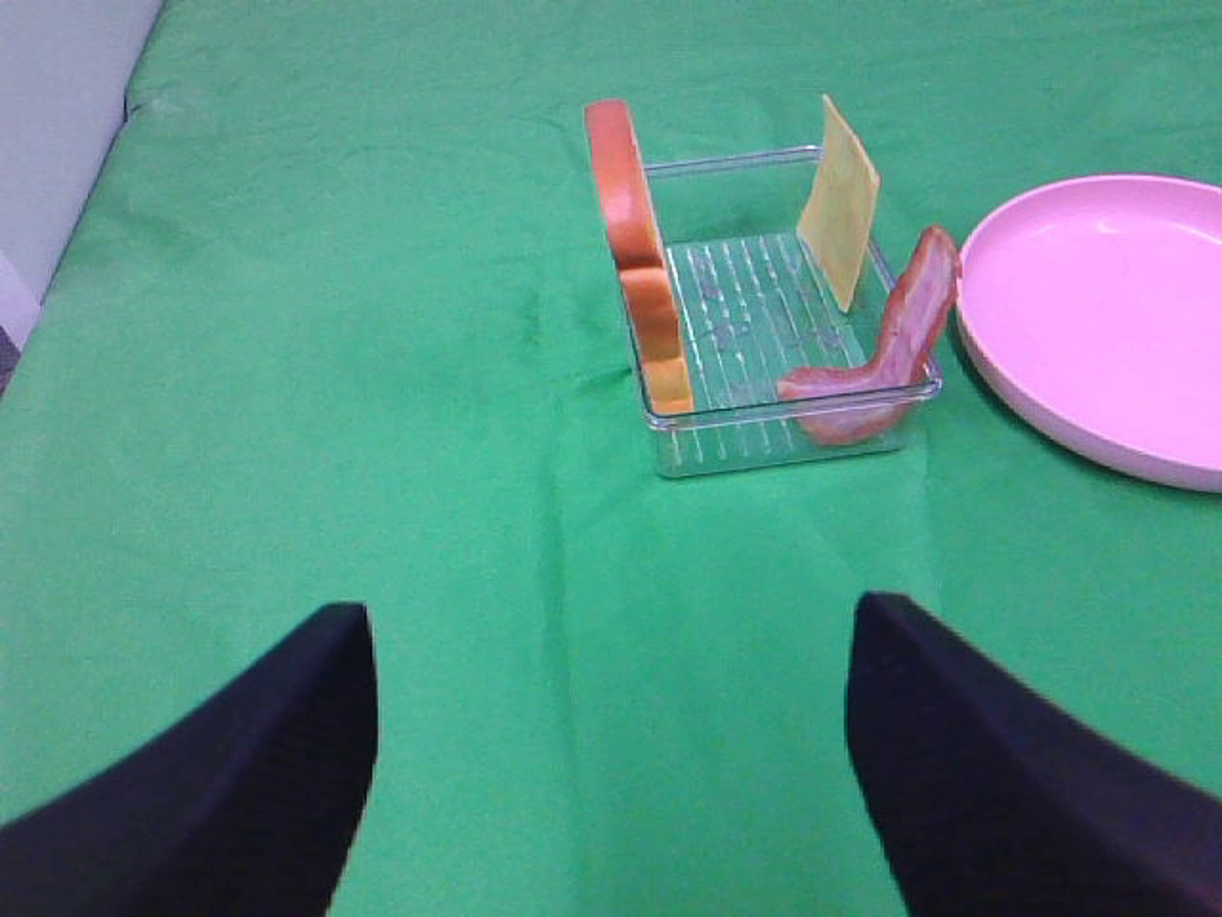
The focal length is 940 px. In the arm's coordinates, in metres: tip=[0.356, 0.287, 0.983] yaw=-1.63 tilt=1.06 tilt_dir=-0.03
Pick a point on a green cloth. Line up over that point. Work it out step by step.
Green cloth: pixel (382, 383)
Spot straight below the gripper: below the picture
Offset right in the picture ≈ -0.125 m
Offset up in the picture ≈ 0.277 m
Picture right, in the arm's axes = (cos(yaw), sin(yaw)) = (cos(-1.63), sin(-1.63)) = (-0.059, -0.998)
Picture up, in the arm's axes = (-sin(yaw), cos(yaw)) = (0.998, -0.059)
Move = offset right · picture right + offset up · picture up = -0.125 · (-0.059, -0.998) + 0.277 · (0.998, -0.059) = (0.284, 0.108) m
Goal = tip + move = (0.356, 0.287) + (0.284, 0.108) = (0.640, 0.395) m
Distance to move = √(0.284² + 0.108²) = 0.304 m
Lined up to begin with (within 0.02 m)? 0.304 ≥ 0.02, so no
